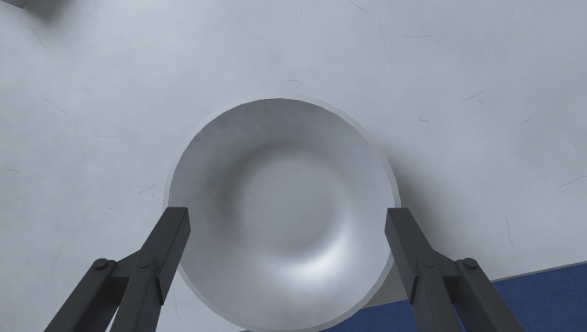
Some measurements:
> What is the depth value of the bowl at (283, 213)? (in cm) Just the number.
22.1
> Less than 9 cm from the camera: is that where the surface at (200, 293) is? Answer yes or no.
No
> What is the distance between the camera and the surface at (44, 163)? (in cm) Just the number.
25.3
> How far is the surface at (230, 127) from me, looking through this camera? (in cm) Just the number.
20.6
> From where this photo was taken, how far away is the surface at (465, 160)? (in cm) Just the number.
20.4
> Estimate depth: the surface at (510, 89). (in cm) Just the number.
19.8
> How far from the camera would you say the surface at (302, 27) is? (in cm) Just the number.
21.7
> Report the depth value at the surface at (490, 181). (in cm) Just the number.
20.3
